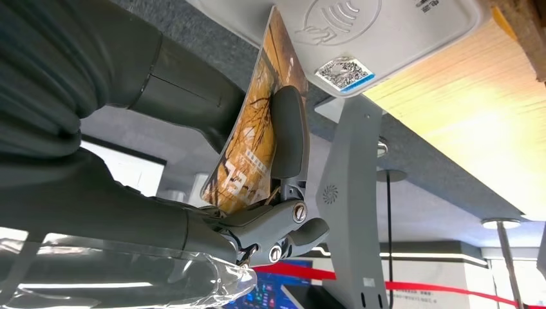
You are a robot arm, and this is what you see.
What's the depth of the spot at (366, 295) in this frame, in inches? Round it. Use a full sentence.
The camera is separated from the spot at (366, 295) by 46 in.
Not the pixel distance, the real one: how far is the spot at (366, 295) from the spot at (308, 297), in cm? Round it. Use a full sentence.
The direct distance between the spot at (366, 295) and the spot at (308, 297) works out to 23 cm.
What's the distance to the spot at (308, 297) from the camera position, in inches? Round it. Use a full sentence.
From the lens, the spot at (308, 297) is about 47 in away.
